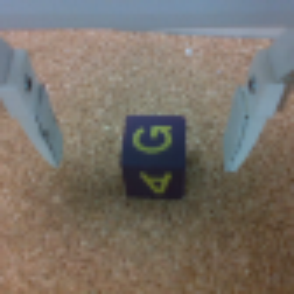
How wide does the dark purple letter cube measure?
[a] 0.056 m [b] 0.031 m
[b] 0.031 m
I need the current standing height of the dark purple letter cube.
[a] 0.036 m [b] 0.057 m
[a] 0.036 m
